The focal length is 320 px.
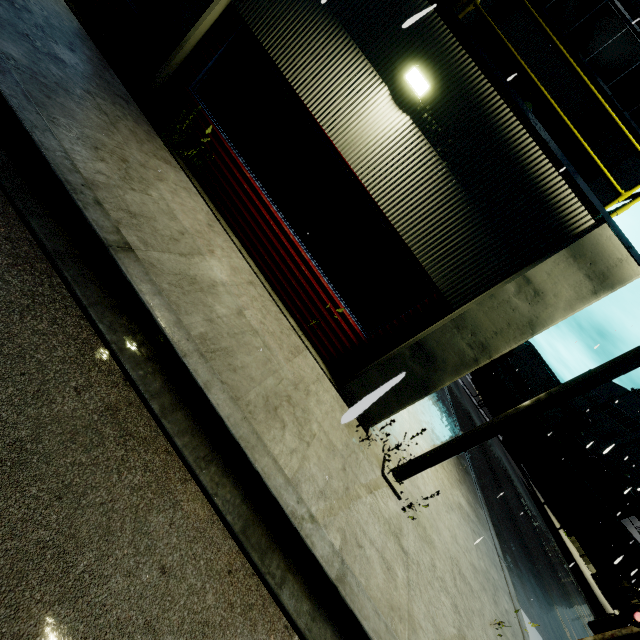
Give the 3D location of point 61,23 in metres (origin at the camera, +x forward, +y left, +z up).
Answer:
(5.49, 4.44, 5.09)

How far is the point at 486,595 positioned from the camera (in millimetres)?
5898

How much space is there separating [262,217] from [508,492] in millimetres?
19466

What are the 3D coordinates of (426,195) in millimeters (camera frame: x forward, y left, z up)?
(5484, -1825, 2134)

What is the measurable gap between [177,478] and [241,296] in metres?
2.84

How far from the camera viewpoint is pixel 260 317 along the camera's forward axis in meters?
5.08

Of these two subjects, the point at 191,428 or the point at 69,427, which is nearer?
the point at 69,427

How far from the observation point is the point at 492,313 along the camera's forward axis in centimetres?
527

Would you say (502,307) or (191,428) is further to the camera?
(502,307)

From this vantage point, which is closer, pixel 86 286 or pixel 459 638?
pixel 86 286

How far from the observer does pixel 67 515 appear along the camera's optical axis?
199 centimetres

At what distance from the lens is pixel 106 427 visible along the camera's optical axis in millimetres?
2482

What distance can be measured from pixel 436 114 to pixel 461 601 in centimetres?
776

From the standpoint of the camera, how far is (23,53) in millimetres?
4047

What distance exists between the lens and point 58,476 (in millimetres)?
2066

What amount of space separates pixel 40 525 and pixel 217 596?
1.35 meters

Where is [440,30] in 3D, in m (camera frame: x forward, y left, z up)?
(5.10, -1.92, 4.62)

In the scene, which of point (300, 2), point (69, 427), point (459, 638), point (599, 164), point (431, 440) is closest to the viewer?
point (69, 427)

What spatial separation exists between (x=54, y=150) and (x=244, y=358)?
9.96 ft

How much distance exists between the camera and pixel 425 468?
206 inches

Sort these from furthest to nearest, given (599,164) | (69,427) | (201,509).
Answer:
(599,164)
(201,509)
(69,427)

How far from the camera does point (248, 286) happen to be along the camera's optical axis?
212 inches

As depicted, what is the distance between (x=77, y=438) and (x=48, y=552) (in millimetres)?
685
